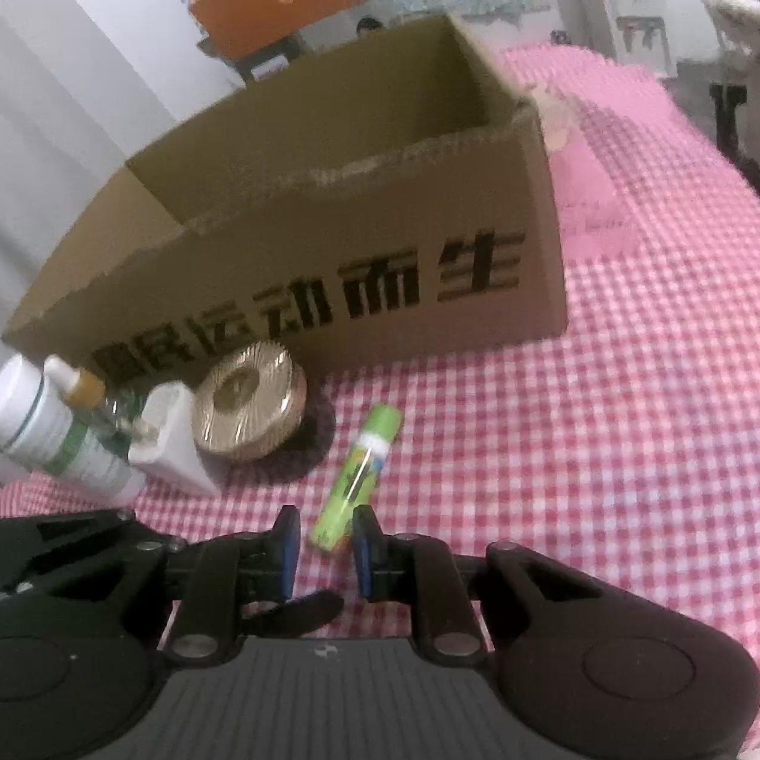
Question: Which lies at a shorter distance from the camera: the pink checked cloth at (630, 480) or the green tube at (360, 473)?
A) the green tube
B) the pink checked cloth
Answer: B)

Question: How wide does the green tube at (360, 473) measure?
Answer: 1.6 centimetres.

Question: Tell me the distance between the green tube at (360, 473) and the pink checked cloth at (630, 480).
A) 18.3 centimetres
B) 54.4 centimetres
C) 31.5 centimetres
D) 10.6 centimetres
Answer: D)

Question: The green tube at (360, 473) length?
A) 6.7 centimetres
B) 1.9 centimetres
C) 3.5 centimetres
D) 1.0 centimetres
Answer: A)

